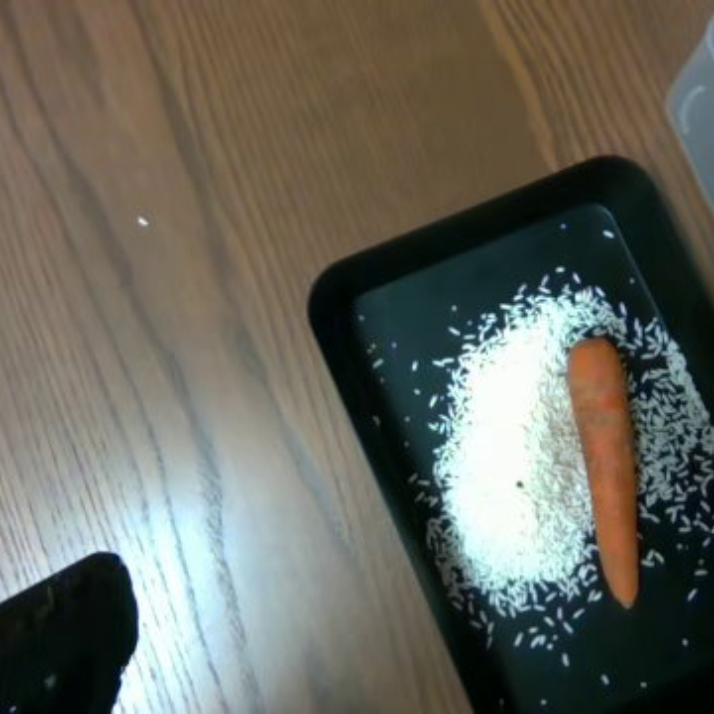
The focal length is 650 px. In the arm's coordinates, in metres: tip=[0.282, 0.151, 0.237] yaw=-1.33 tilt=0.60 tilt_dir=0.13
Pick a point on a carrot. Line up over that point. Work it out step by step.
Carrot: at (597, 379)
Where the gripper would land: (396, 489)
Offset right in the image ≈ 0.101 m
Offset up in the image ≈ 0.055 m
Image right, in the arm's axes = (cos(yaw), sin(yaw)) = (cos(-1.33), sin(-1.33)) = (0.238, -0.971)
Image up, in the arm's axes = (-sin(yaw), cos(yaw)) = (0.971, 0.238)
Move = offset right × image right + offset up × image up = 0.101 × (0.238, -0.971) + 0.055 × (0.971, 0.238) = (0.077, -0.085) m
New position = tip + move = (0.282, 0.151) + (0.077, -0.085) = (0.359, 0.066) m
Length of the move = √(0.077² + (-0.085)²) = 0.115 m
Lined up already (within 0.02 m)? 0.115 ≥ 0.02, so no
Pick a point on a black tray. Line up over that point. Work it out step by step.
Black tray: at (435, 276)
Where the gripper would land: (396, 489)
Offset right in the image ≈ 0.020 m
Offset up in the image ≈ 0.115 m
Image right, in the arm's axes = (cos(yaw), sin(yaw)) = (cos(-1.33), sin(-1.33)) = (0.238, -0.971)
Image up, in the arm's axes = (-sin(yaw), cos(yaw)) = (0.971, 0.238)
Move = offset right × image right + offset up × image up = 0.020 × (0.238, -0.971) + 0.115 × (0.971, 0.238) = (0.116, 0.008) m
New position = tip + move = (0.282, 0.151) + (0.116, 0.008) = (0.398, 0.159) m
Length of the move = √(0.116² + 0.008²) = 0.116 m
Lined up already (within 0.02 m)? 0.116 ≥ 0.02, so no
